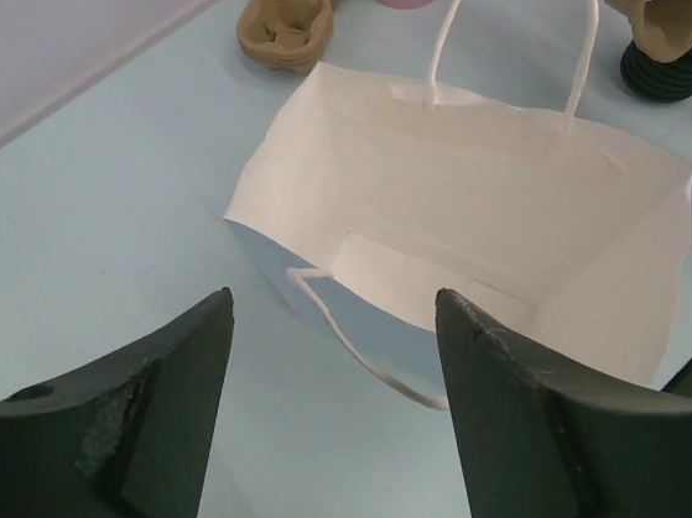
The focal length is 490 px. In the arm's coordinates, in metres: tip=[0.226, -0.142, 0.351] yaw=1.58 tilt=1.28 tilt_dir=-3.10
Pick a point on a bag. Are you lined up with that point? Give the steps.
Bag: at (389, 191)
Spot straight below the gripper: (373, 393)
Gap right in the picture ≈ 0.023 m
Gap up in the picture ≈ 0.151 m
Picture right, in the arm's axes = (cos(yaw), sin(yaw)) = (cos(1.58), sin(1.58)) = (-0.009, 1.000)
Picture up, in the arm's axes = (-sin(yaw), cos(yaw)) = (-1.000, -0.009)
Move = gap right × picture right + gap up × picture up = 0.023 × (-0.009, 1.000) + 0.151 × (-1.000, -0.009) = (-0.151, 0.022) m
Goal = tip + move = (0.226, -0.142) + (-0.151, 0.022) = (0.075, -0.120) m
Length of the move = √((-0.151)² + 0.022²) = 0.153 m
Lined up (within 0.02 m)? 0.153 ≥ 0.02, so no
